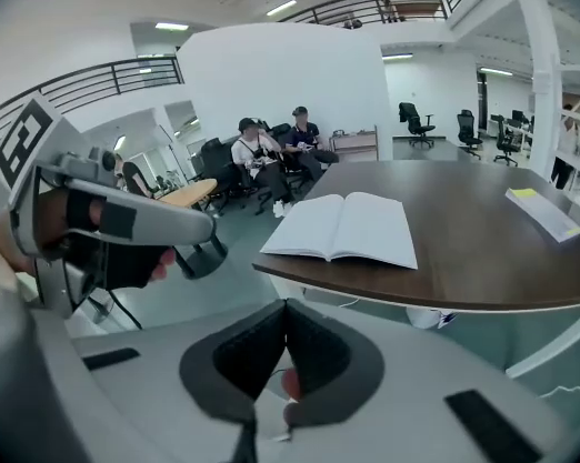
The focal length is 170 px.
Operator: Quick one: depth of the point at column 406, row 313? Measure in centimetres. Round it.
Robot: 88cm
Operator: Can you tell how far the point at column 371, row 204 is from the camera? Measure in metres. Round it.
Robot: 0.48m
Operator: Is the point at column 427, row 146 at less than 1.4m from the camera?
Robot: no
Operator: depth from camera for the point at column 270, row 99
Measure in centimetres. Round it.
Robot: 251cm
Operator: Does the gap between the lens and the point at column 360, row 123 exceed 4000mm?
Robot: no
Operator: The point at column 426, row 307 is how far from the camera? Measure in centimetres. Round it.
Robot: 25cm
